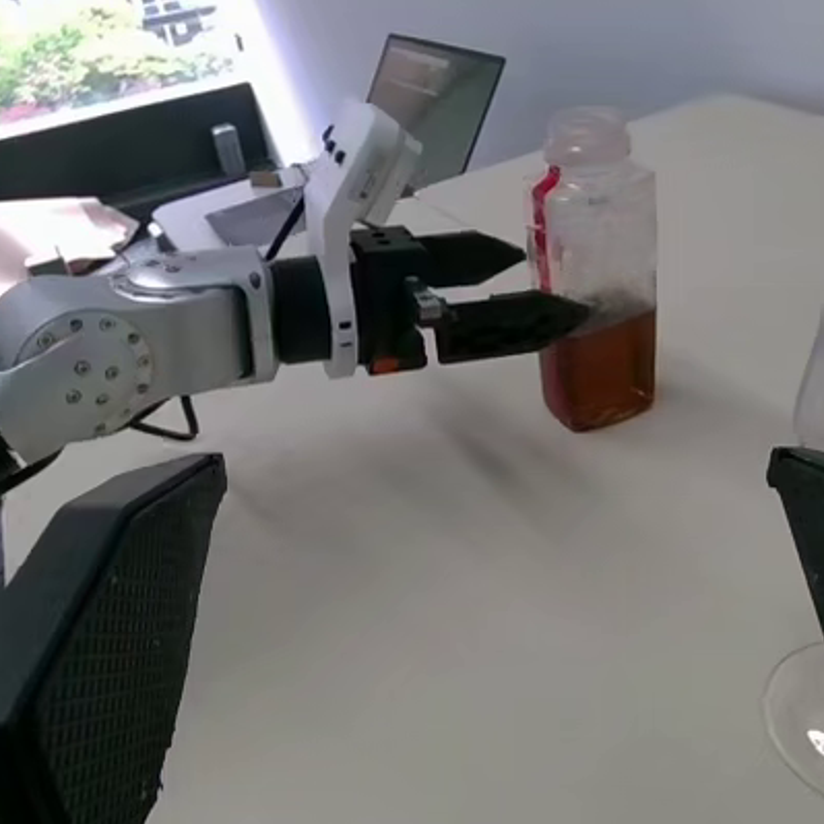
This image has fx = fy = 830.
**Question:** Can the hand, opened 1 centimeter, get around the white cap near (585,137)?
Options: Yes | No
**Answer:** No

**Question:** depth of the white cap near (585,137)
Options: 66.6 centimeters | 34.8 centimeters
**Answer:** 34.8 centimeters

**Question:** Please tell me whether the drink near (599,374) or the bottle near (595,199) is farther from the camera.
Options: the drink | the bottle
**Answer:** the drink

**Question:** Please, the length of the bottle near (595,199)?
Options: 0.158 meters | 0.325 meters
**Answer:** 0.158 meters

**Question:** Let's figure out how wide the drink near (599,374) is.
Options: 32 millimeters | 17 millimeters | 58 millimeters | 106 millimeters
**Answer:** 58 millimeters

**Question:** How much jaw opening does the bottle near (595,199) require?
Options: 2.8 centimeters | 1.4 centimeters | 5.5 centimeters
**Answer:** 5.5 centimeters

